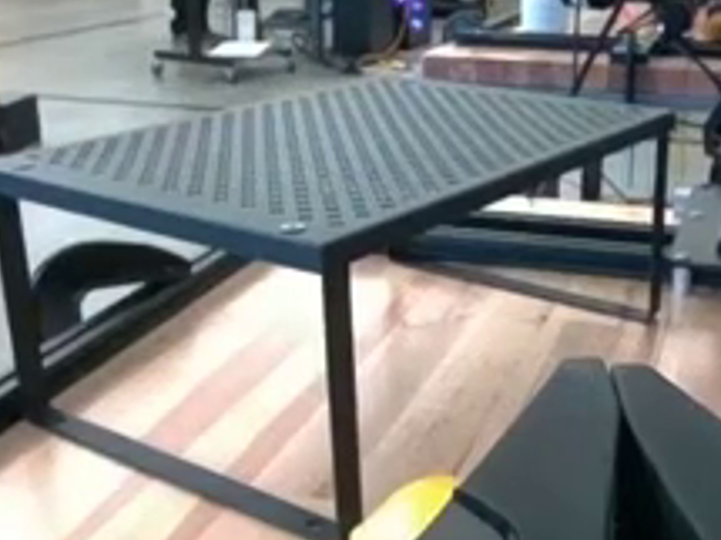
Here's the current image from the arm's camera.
The z-distance from the camera to the spot at [293, 424] is 58 cm.
Comparing how far the spot at [155, 58] and the spot at [538, 367] are from the camera, the farther is the spot at [155, 58].
The distance between the lens and the spot at [585, 122] is 62 cm.
The distance between the camera and the spot at [229, 45] comes out to 485 cm.
